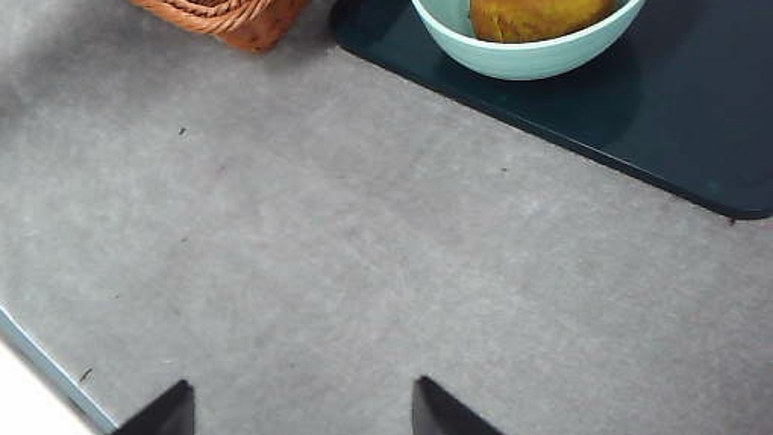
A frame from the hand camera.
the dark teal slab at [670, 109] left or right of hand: right
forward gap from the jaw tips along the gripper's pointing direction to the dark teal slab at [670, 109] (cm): 23.2
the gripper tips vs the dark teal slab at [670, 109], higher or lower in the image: lower
